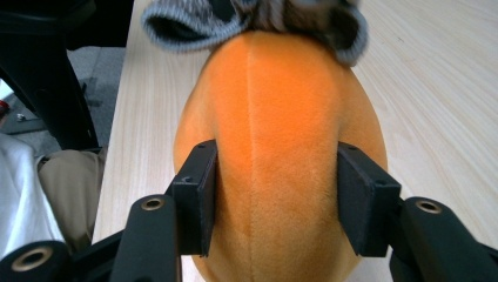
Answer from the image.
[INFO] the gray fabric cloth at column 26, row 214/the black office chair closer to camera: The gray fabric cloth
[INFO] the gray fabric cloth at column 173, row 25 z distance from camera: 0.131 m
